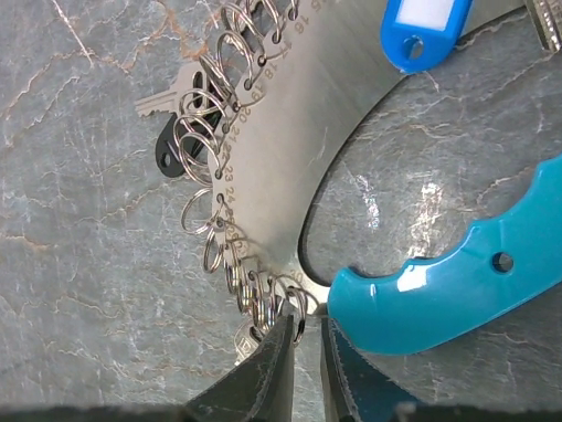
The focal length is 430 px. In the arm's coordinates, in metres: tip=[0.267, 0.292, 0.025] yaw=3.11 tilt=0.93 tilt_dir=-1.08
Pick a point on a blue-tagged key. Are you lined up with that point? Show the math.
Blue-tagged key: pixel (420, 32)
Where the gripper would land, going straight down: (326, 320)
Gap right in the image ≈ 0.039 m
Gap up in the image ≈ 0.087 m
Image right, in the arm's axes = (cos(yaw), sin(yaw)) = (cos(3.11), sin(3.11)) = (-1.000, 0.032)
Image up, in the arm's axes = (-sin(yaw), cos(yaw)) = (-0.032, -1.000)
Move = gap right × image right + gap up × image up = 0.039 × (-1.000, 0.032) + 0.087 × (-0.032, -1.000) = (-0.042, -0.086) m
Target = tip + move = (0.267, 0.292) + (-0.042, -0.086) = (0.225, 0.206) m
Length of the move = √((-0.042)² + (-0.086)²) = 0.096 m
Lined up (within 0.02 m)? 0.096 ≥ 0.02, so no
